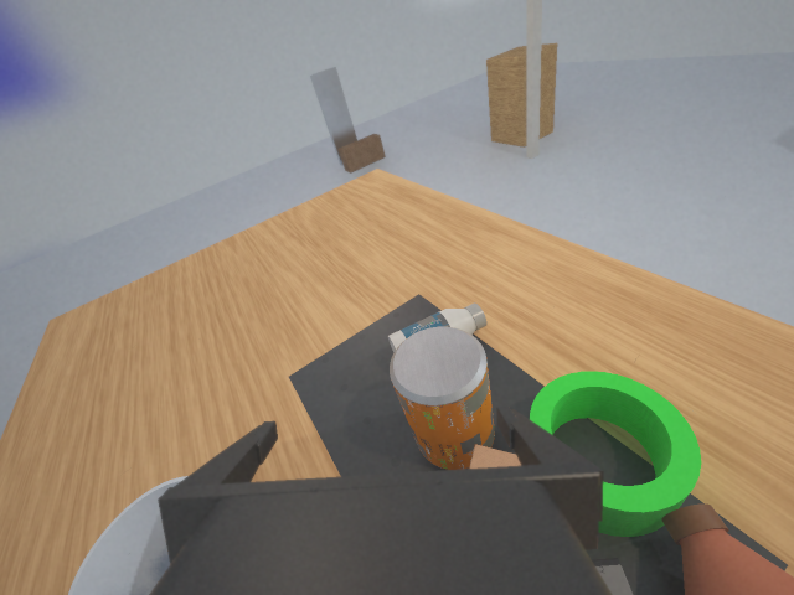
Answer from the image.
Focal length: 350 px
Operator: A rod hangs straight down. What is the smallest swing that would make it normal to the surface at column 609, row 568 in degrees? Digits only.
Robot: 0
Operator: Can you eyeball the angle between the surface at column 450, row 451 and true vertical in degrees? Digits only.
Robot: 0
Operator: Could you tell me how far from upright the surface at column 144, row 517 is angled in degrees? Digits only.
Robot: 3
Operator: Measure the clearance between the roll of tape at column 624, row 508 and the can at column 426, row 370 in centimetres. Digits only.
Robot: 3
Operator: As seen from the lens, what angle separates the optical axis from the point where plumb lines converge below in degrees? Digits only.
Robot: 51
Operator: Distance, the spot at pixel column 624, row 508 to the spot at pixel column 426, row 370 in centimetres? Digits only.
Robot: 15
